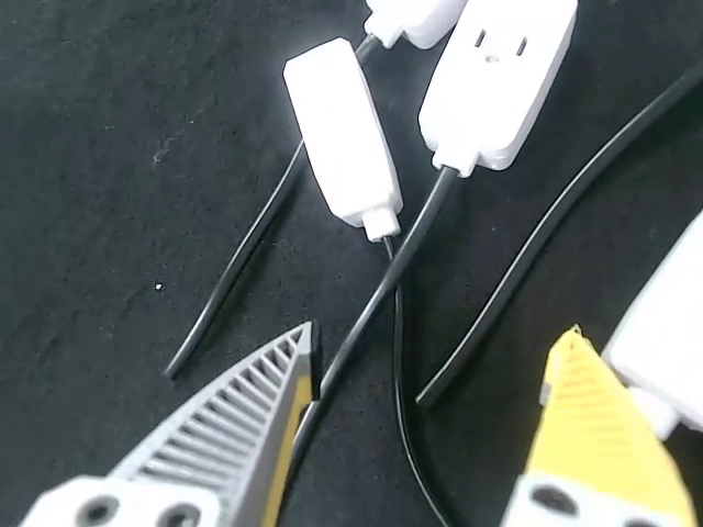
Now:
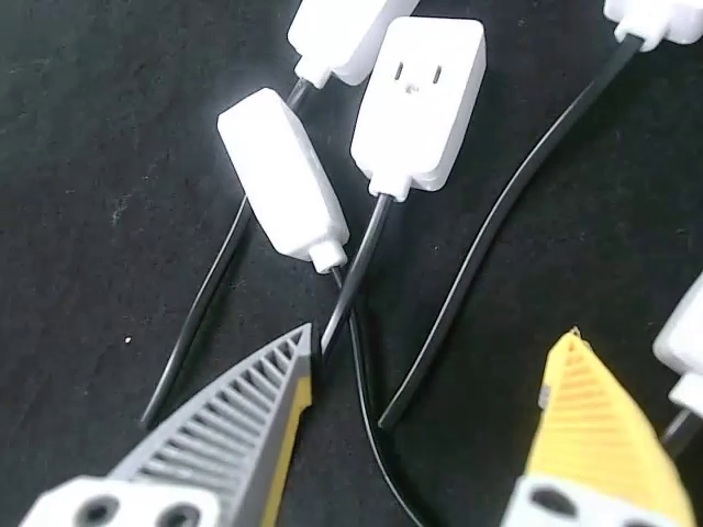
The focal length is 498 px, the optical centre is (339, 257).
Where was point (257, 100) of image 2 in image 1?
[330, 49]
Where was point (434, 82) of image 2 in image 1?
[518, 55]
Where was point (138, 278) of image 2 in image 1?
[175, 225]
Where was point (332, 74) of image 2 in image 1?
[403, 34]
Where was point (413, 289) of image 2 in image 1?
[465, 269]
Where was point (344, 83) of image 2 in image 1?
[413, 46]
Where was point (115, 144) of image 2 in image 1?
[161, 83]
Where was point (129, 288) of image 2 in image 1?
[164, 234]
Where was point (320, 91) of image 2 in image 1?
[387, 51]
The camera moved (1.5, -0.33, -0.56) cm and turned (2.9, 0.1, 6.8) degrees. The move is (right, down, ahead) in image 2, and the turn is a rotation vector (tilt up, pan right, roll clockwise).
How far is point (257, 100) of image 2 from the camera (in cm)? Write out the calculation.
Same point in image 1: (330, 49)
Lens distortion: small
Without the rotation = (330, 49) rotated by (-2.9, -0.1, -6.8) degrees = (307, 80)
Shift in x = 307 - 257 = 50 px
Pixels from centre = 307 - 339 = -32 px
Depth = (focal length * move right - pixels from centre * move ahead) / shift = (498 * 1.5 - (-32) * (-0.56)) / 50 = (747 - 17.92) / 50 = 729.08 / 50 = 14.6 cm
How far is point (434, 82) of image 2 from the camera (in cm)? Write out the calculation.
Same point in image 1: (518, 55)
Lens distortion: small
Without the rotation = (518, 55) rotated by (-2.9, -0.1, -6.8) degrees = (490, 65)
Shift in x = 490 - 434 = 56 px
Pixels from centre = 490 - 339 = 151 px
Depth = (focal length * move right - pixels from centre * move ahead) / shift = (498 * 1.5 - 151 * (-0.56)) / 56 = (747 - (-84.56)) / 56 = 831.56 / 56 = 14.8 cm
